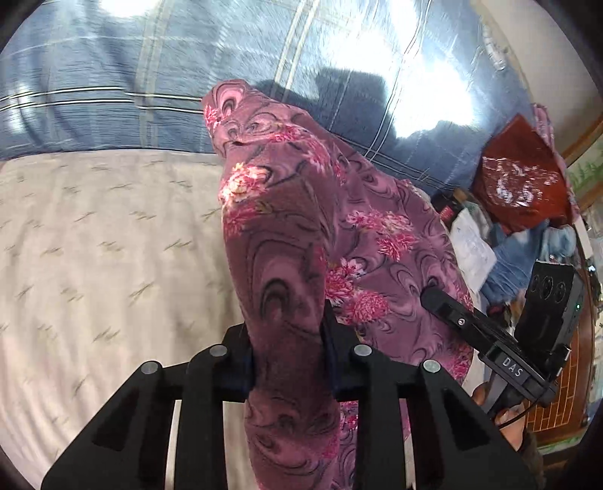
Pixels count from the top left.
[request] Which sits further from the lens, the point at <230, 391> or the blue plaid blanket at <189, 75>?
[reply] the blue plaid blanket at <189, 75>
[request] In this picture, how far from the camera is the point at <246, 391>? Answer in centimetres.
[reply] 6.6 cm
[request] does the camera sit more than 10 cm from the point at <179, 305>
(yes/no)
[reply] yes
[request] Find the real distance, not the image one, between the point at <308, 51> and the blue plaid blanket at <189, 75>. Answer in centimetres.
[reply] 13.9 cm
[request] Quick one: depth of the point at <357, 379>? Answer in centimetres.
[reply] 6.6 cm
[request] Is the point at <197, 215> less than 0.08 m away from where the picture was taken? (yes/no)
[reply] no
